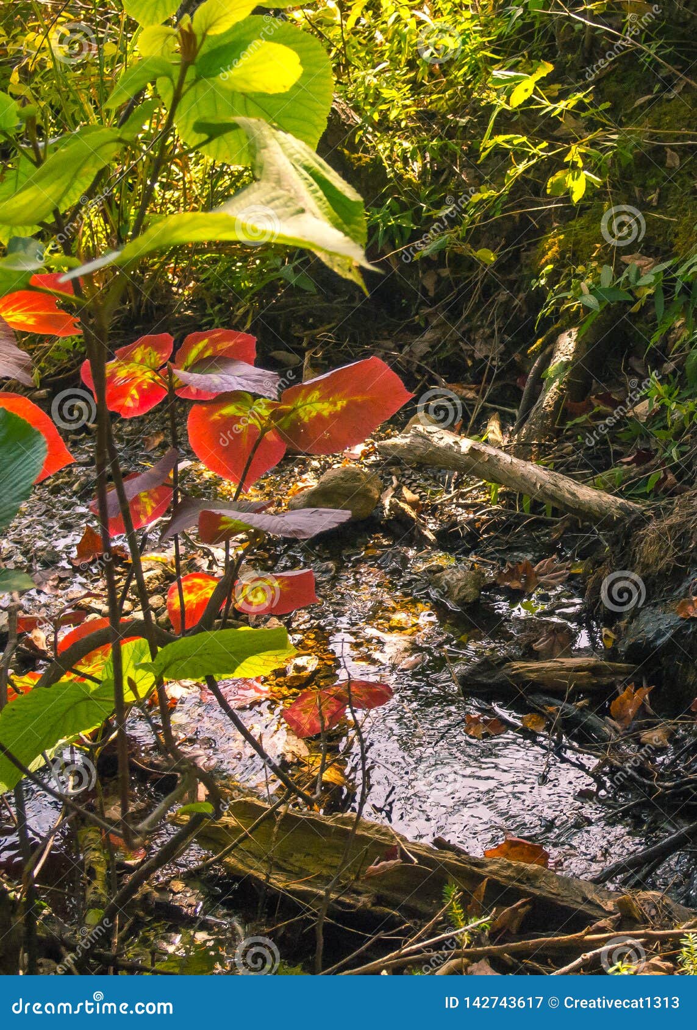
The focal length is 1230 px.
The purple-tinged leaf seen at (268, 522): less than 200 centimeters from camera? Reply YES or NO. YES
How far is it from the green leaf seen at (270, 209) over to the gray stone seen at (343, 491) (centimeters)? Looks like 179.1 centimeters.
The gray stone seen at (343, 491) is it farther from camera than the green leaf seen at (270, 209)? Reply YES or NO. YES
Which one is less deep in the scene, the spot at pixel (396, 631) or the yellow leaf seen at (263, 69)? That would be the yellow leaf seen at (263, 69).
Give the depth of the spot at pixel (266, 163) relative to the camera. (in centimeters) Roughly 83.4 centimeters.
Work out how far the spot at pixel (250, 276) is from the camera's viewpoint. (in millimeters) It's about 3381 millimeters away.
